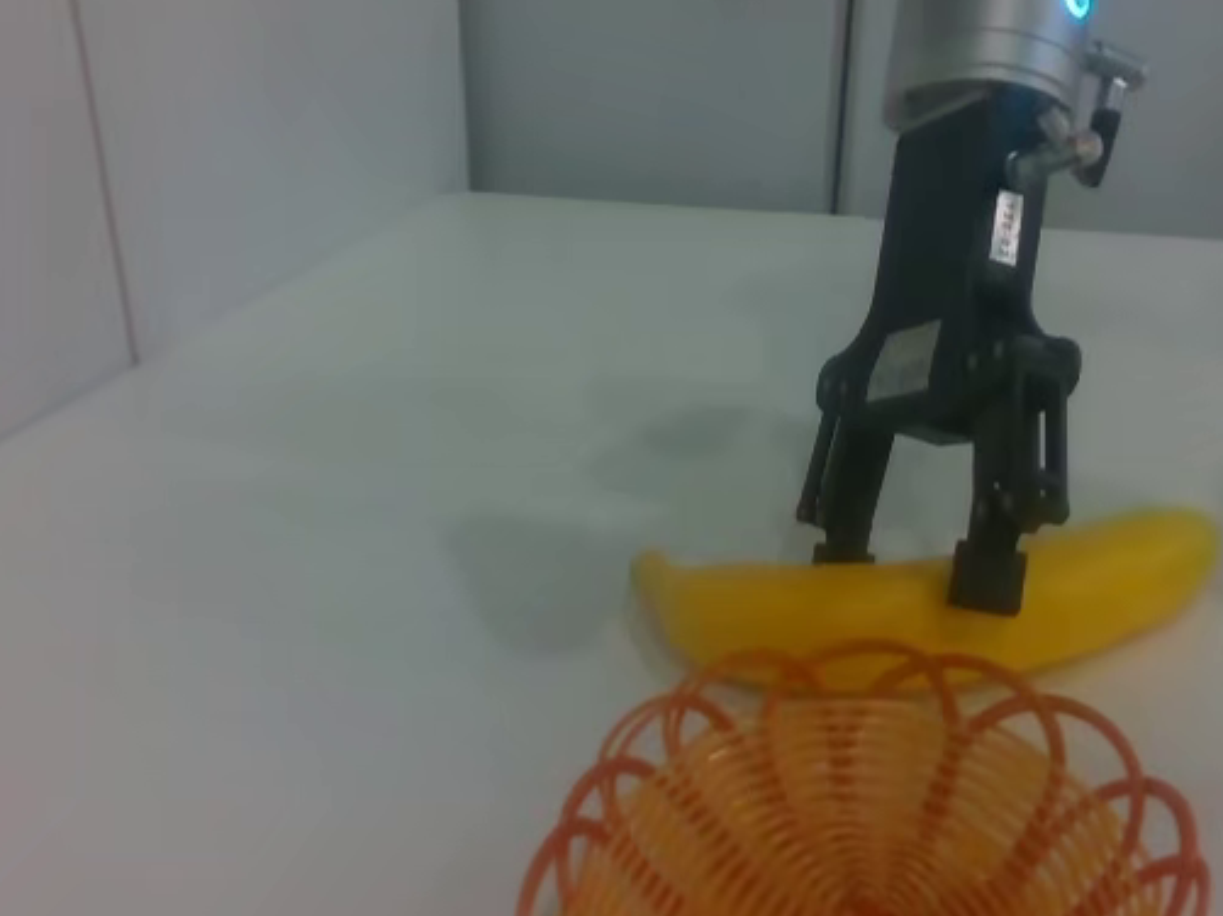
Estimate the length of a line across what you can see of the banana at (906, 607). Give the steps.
Actual size ~ 17.0 cm
Opposite edges: (661, 630), (1207, 580)
Size in the image = sqrt((1207 - 661)**2 + (630 - 580)**2) = 548 px
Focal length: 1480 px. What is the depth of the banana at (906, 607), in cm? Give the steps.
Depth = focal length * actual size / size in the image = 1480 * 17.0 / 548 = 45.9 cm
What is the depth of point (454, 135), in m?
0.98
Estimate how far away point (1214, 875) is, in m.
0.36
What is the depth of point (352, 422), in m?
0.64
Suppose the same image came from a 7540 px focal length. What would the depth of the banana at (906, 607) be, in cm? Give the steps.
Depth = focal length * actual size / size in the image = 7540 * 17.0 / 548 = 233.9 cm
